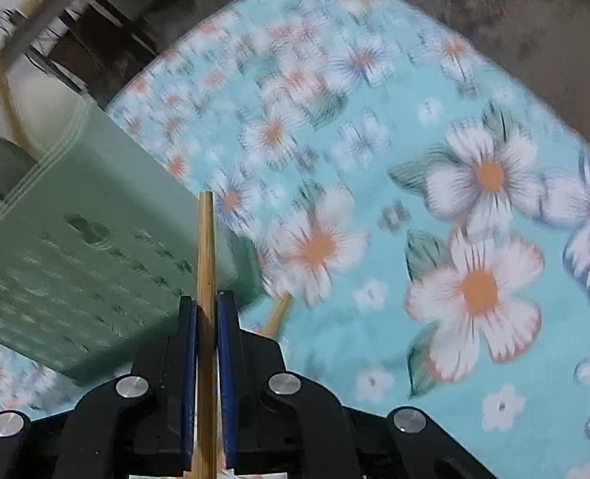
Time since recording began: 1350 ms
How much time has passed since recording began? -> 1350 ms
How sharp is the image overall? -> Somewhat soft and blurry
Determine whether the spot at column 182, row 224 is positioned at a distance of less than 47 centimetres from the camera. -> yes
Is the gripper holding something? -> Yes, the gripper is holding something between its jaws.
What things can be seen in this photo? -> A black gripper, thin wooden sticks, a green basket-like container and a light blue cloth with a flower print are in view.
